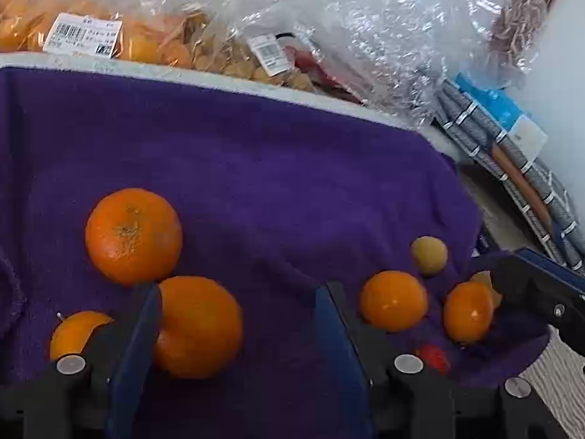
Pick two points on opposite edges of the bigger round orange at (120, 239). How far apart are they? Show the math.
Actual span ≈ 4.1 cm
Opposite edges: (86, 247), (181, 225)
Span in the image = √((181 - 86)² + (247 - 225)²) = 98 px
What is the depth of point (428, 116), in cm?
31.7
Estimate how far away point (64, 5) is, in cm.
26.5
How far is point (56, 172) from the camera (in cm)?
18.8
